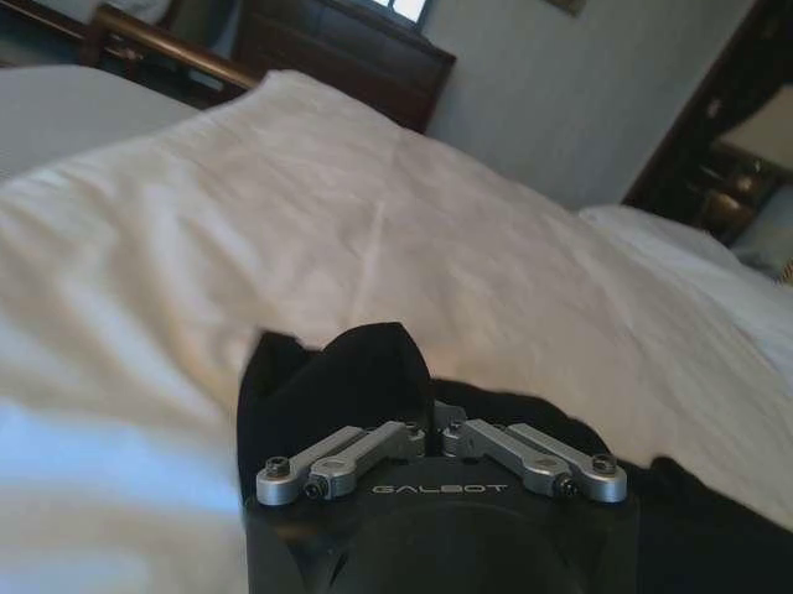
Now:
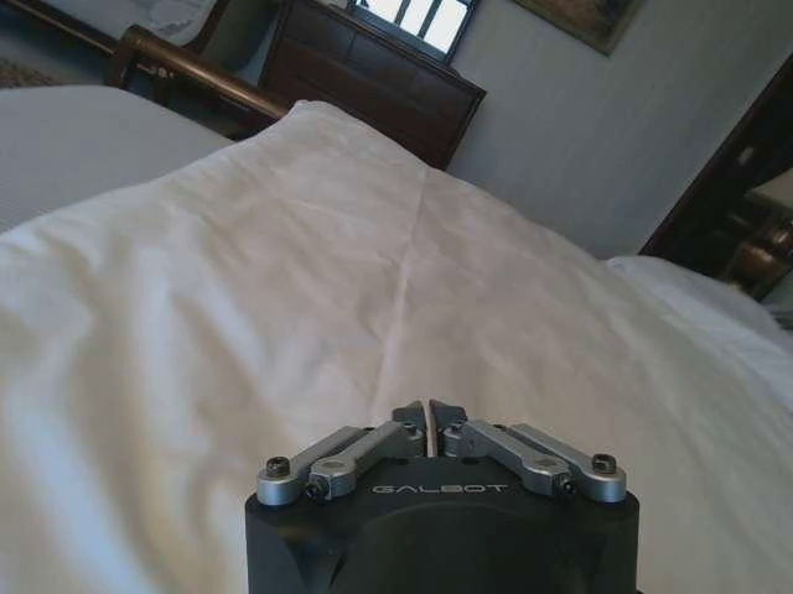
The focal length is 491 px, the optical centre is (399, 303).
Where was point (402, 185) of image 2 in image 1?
[376, 142]
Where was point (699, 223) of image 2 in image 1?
[672, 178]
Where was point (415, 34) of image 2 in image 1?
[384, 4]
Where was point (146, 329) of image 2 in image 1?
[160, 242]
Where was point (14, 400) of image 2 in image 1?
[67, 282]
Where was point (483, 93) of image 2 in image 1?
[453, 59]
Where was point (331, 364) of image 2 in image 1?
[318, 271]
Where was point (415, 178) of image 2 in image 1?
[389, 137]
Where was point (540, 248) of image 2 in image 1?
[511, 197]
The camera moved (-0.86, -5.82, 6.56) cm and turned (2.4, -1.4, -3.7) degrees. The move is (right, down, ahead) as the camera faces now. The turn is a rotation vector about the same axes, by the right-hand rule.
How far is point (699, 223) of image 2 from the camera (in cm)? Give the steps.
In image 1: (672, 178)
Lens distortion: small
With the camera's turn undone = (672, 178) rotated by (-2.4, 1.4, 3.7) degrees = (692, 216)
Shift in x = 692 - 699 = -7 px, too small to triangulate
Estimated depth: about 322.5 cm
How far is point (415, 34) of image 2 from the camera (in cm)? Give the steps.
In image 1: (384, 4)
Lens distortion: small
With the camera's turn undone = (384, 4) rotated by (-2.4, 1.4, 3.7) degrees = (414, 32)
Shift in y = 32 - 34 = -2 px, too small to triangulate
Estimated depth: about 295.0 cm
